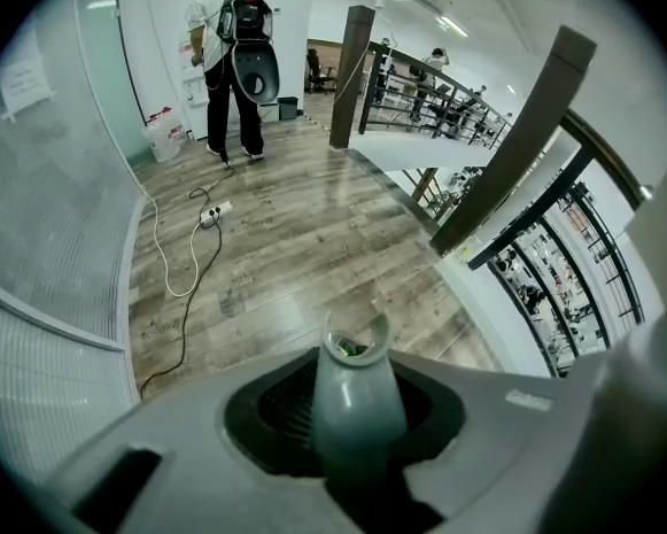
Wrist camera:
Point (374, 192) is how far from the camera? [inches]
approximately 51.2 inches

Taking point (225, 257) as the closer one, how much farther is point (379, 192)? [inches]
approximately 17.1 inches

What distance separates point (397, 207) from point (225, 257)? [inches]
approximately 48.0 inches

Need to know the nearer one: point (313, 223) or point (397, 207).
point (313, 223)

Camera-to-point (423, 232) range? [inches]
approximately 44.9 inches

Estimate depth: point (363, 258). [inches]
approximately 38.2 inches

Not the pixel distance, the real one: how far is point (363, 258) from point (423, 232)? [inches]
approximately 21.1 inches

